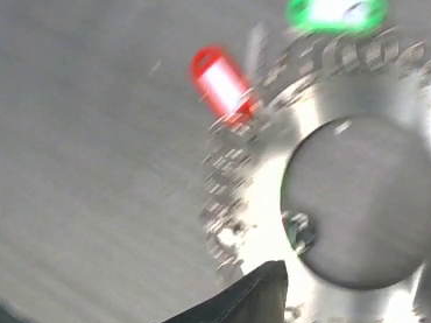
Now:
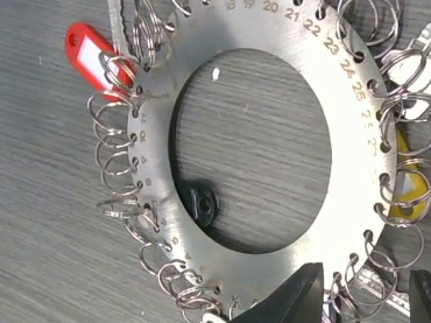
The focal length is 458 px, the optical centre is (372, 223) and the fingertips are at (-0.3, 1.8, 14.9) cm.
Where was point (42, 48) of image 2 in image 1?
[164, 58]
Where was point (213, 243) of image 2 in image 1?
[302, 270]
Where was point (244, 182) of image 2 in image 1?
[346, 224]
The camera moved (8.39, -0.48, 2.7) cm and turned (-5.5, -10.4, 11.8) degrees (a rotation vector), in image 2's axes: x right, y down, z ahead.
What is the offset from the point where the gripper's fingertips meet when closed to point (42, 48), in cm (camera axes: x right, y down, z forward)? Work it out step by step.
In image 1: (164, 58)
Lens distortion: small
With the camera's turn undone = (164, 58) rotated by (5.5, 10.4, -11.8) degrees = (220, 57)
Shift in x = 220 - 42 = 178 px
Pixels from centre = 220 - 372 = -152 px
Depth = (focal length * move right - pixels from centre * move ahead) / shift = (458 * 8.39 - (-152) * 2.7) / 178 = (3842.62 - (-410.4)) / 178 = 4253.02 / 178 = 23.9 cm
Right of the camera: about -17.5 cm
Down from the camera: about -9.3 cm
From the fingertips = (right, down, depth) - fingertips = (-17.5, -9.3, 23.9) - (-0.3, 1.8, 14.9) = (-17.2, -11.1, 9.0) cm
Between the fingers? no
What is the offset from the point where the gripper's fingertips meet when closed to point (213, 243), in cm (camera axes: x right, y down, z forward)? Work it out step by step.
In image 1: (302, 270)
Lens distortion: small
With the camera's turn undone = (302, 270) rotated by (5.5, 10.4, -11.8) degrees = (392, 230)
Shift in x = 392 - 213 = 179 px
Pixels from centre = 392 - 372 = 20 px
Depth = (focal length * move right - pixels from centre * move ahead) / shift = (458 * 8.39 - 20 * 2.7) / 179 = (3842.62 - 54) / 179 = 3788.62 / 179 = 21.2 cm
Right of the camera = (x - centre x) * depth / focal length = (213 - 372) * 21.2 / 458 = -7.4 cm
Down from the camera = (y - centre y) * depth / focal length = (243 - 223) * 21.2 / 458 = 0.9 cm
From the fingertips = (right, down, depth) - fingertips = (-7.4, 0.9, 21.2) - (-0.3, 1.8, 14.9) = (-7.1, -0.9, 6.3) cm
Between the fingers? no
